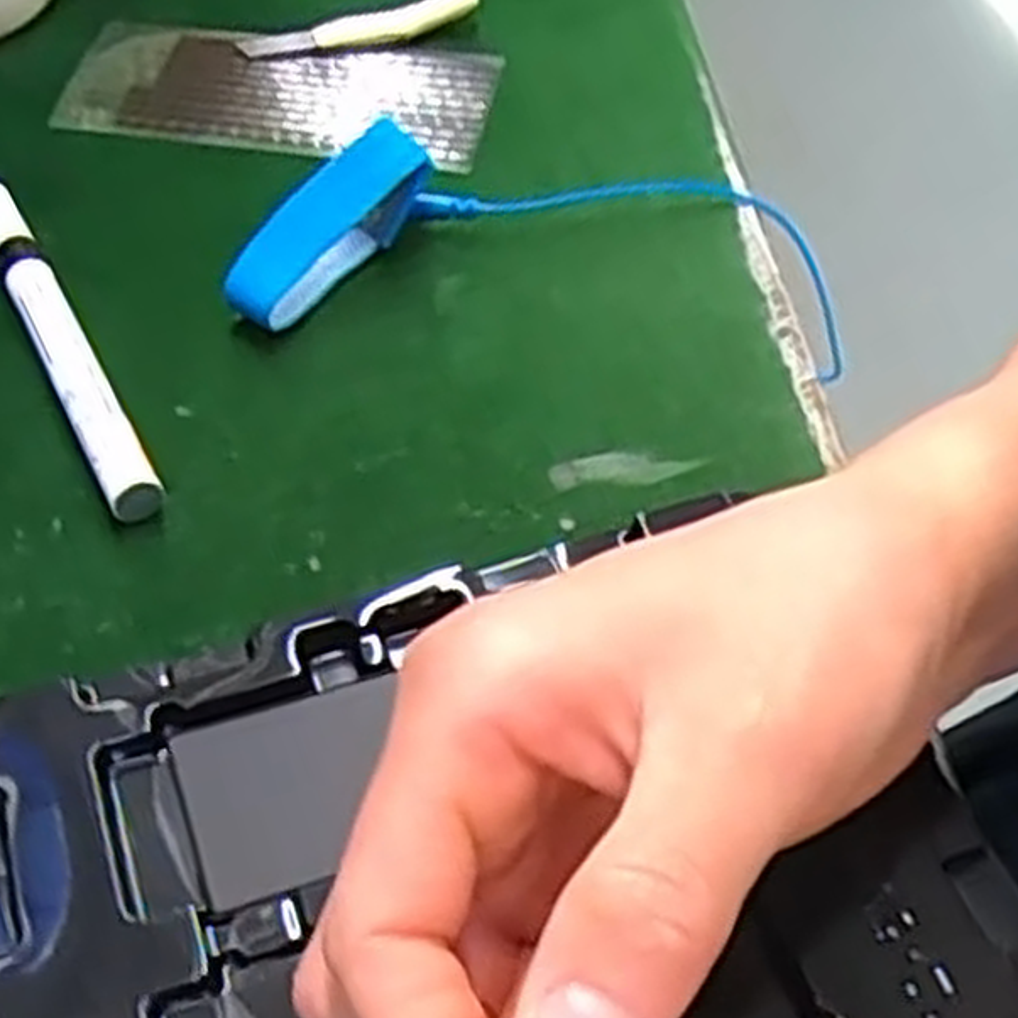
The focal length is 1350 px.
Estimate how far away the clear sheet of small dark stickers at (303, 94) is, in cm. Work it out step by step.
Opposite edges: (74, 68), (488, 114)
Real size ≈ 14.7 cm
Size in the image = √((488 − 74)² + (114 − 68)²) = 417 px
Depth = focal length × real size / size in the image = 1350 × 14.7 / 417 = 47.6 cm
